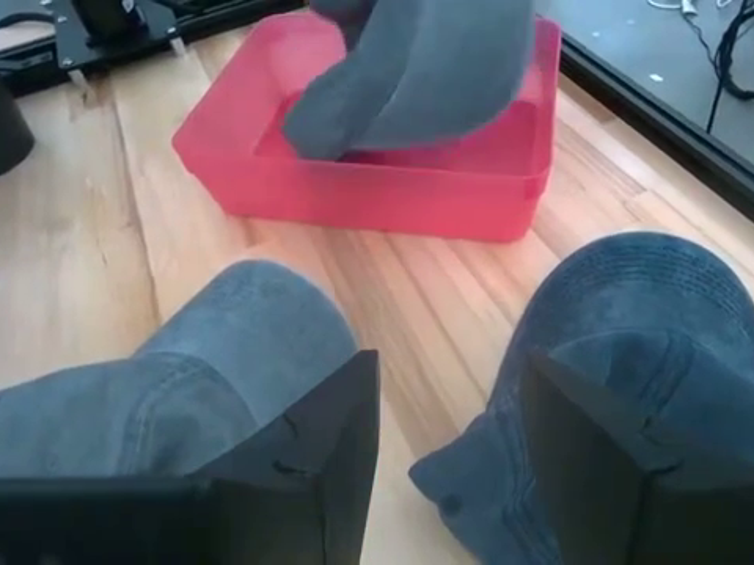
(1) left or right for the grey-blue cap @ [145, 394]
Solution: left
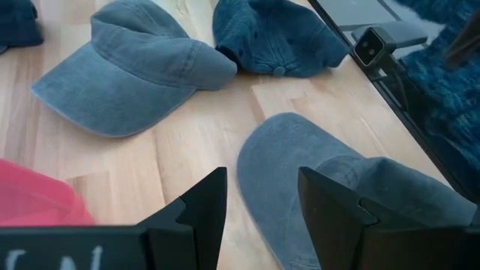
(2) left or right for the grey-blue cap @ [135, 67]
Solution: left
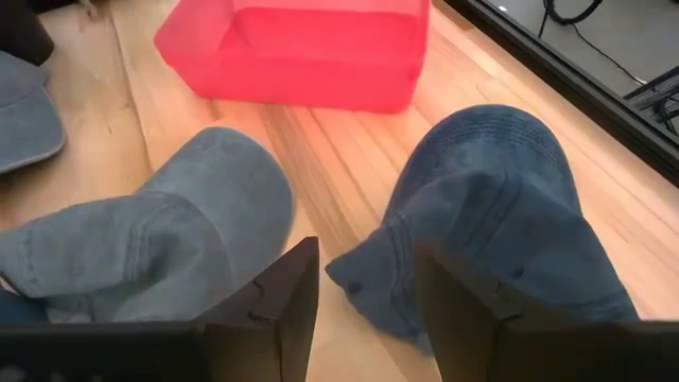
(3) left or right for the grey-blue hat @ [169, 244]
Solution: left
